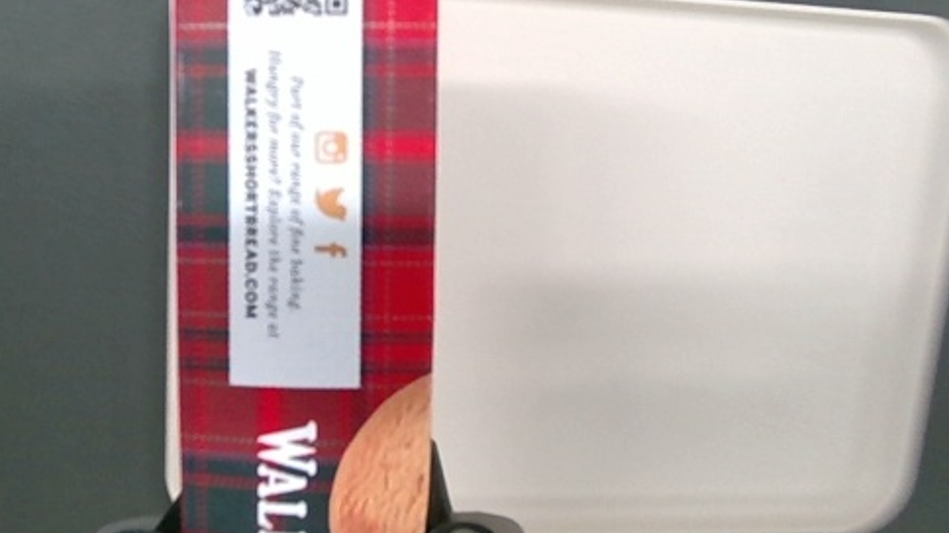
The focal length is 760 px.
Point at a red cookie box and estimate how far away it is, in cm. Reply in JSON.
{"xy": [306, 216], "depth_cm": 11.2}
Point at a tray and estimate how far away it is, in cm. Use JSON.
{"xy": [699, 275], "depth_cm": 38.0}
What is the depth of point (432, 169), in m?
0.11
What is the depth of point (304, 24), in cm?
11.0
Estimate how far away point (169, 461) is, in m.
0.36
